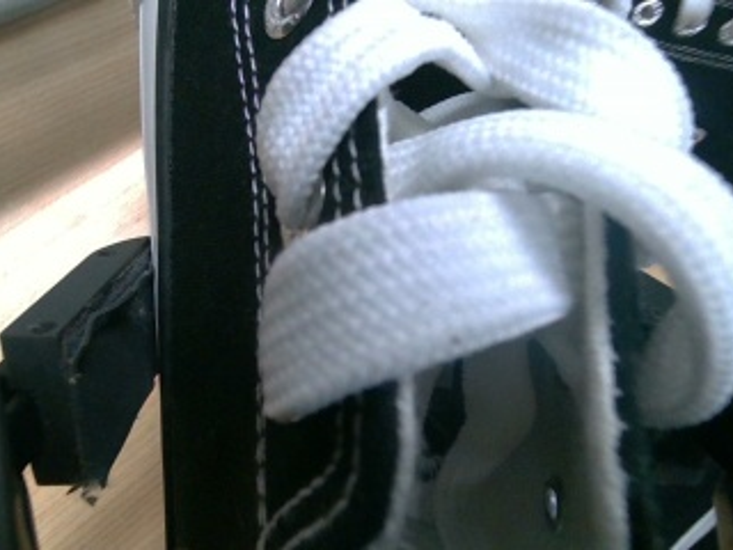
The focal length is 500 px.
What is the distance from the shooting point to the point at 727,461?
0.232ft

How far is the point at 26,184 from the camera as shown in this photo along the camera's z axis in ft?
0.521

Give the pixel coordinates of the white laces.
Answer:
(475,230)

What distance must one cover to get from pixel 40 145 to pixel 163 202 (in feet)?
0.384

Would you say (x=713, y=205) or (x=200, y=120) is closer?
(x=713, y=205)

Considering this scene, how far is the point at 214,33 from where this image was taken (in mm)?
76

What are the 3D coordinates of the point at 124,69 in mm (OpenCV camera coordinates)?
(-93, -79, 181)

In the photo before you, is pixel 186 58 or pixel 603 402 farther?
pixel 186 58

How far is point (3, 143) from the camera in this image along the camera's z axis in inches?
6.22

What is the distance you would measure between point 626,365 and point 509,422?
1.7 cm

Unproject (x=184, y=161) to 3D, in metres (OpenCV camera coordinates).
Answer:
(-0.031, -0.019, 0.081)

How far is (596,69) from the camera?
63mm

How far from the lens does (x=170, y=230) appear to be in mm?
84

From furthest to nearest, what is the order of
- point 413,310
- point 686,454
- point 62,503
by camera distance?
point 62,503, point 686,454, point 413,310

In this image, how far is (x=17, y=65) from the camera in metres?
0.165

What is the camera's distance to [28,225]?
0.156 m

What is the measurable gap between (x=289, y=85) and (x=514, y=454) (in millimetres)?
56

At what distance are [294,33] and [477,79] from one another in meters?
0.027
